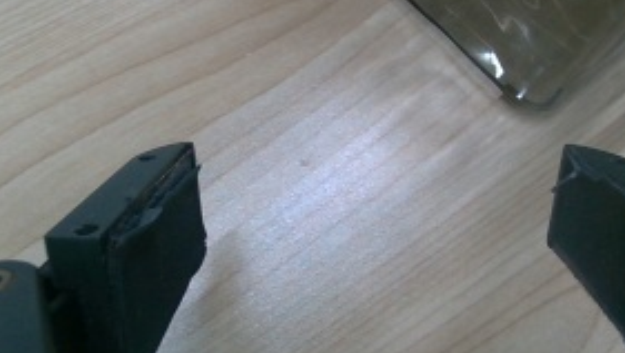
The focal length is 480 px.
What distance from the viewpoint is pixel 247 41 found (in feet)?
0.488

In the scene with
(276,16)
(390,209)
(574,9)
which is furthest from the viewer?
(276,16)

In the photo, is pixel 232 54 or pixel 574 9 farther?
pixel 232 54

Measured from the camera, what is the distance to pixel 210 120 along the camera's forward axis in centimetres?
13.9

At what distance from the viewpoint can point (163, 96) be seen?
0.463 feet

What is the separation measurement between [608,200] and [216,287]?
0.291ft

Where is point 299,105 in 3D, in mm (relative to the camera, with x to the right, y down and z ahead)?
(-4, -21, 141)

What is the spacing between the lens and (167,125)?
13.8cm

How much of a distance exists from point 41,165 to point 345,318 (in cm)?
9.0

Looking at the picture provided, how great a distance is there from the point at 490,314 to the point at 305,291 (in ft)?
0.154

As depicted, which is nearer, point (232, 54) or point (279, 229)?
point (279, 229)

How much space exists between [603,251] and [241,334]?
0.266ft

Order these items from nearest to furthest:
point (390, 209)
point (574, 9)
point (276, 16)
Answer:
point (574, 9)
point (390, 209)
point (276, 16)

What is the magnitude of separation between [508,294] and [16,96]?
0.473 ft

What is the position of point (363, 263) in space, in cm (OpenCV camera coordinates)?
(1.3, 2.2, 12.4)

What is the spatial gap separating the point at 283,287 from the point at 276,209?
0.067 feet

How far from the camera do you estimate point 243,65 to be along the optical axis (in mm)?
146

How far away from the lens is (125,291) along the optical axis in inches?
2.83

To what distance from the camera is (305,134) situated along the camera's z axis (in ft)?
0.451

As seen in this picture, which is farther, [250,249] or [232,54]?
[232,54]

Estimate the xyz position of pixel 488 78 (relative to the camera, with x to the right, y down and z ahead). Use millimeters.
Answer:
(54, -30, 145)

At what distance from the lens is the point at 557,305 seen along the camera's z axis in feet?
0.393

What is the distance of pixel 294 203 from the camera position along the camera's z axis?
130 mm
